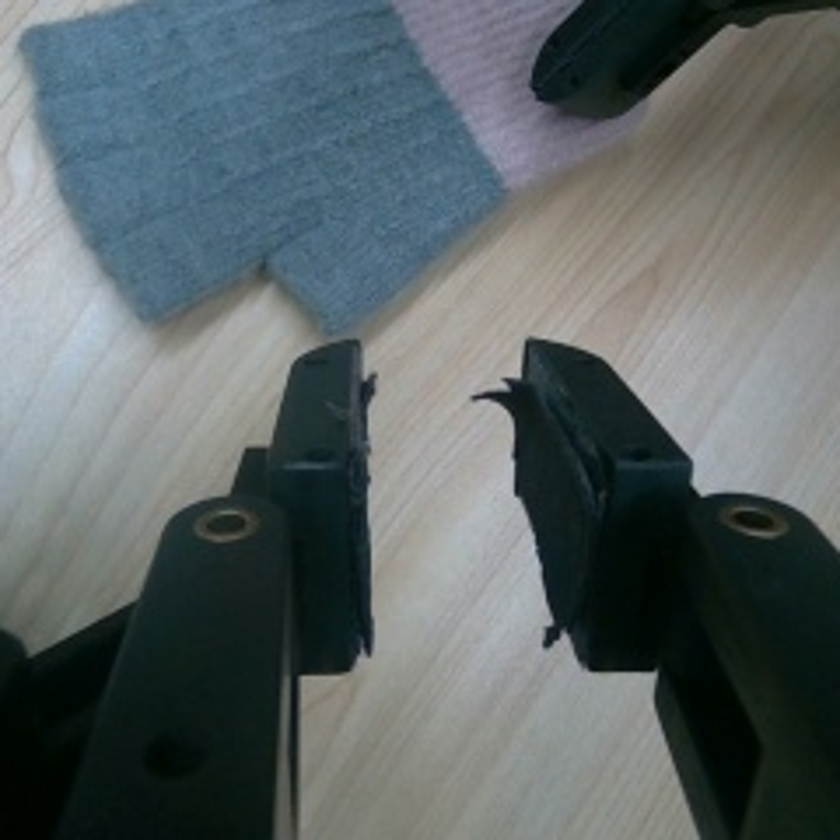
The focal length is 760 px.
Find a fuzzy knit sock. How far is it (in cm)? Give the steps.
Pixel: (292, 134)
Edges: (57, 166), (565, 166)
Span in pixels = 565 - 57 = 508 px
True span: about 14.3 cm
Depth = focal length * true span / span in pixels = 760 * 14.3 / 508 = 21.4 cm
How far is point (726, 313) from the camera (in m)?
0.23
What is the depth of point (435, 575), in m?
0.20
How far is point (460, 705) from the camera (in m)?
0.20
